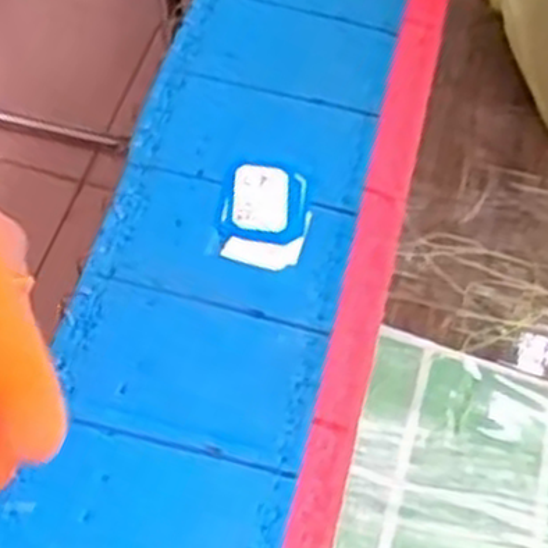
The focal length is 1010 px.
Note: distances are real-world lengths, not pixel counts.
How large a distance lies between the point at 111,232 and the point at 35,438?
0.09 metres

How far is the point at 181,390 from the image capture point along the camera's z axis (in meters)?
0.26

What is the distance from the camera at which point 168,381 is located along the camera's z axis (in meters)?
0.26

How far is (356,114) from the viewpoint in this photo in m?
0.33

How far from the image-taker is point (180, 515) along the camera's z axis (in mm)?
237

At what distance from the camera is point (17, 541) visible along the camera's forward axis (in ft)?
0.74

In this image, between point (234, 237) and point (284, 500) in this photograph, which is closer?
point (284, 500)

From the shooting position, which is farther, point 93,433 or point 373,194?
point 373,194

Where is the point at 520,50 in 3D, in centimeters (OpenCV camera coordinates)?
(8.7, -7.9, 37.5)

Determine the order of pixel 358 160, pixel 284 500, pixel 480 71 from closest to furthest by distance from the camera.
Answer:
pixel 284 500 < pixel 358 160 < pixel 480 71

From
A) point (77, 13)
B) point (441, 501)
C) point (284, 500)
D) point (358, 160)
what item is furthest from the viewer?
point (77, 13)

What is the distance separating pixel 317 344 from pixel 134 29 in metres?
1.59

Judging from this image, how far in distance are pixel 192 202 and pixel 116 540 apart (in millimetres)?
108

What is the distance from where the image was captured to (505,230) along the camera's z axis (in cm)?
34.8

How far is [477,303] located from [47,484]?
0.507ft

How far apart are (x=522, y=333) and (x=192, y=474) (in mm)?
126

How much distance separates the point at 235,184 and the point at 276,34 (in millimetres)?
74

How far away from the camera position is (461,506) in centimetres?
27.6

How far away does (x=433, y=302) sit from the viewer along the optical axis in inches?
12.75

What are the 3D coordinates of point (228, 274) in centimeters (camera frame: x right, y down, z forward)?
(-1.3, 0.0, 28.2)

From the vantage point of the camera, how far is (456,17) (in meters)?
0.41

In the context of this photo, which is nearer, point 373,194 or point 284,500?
point 284,500

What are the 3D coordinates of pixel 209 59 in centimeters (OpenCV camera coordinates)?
(-2.2, -7.0, 33.7)
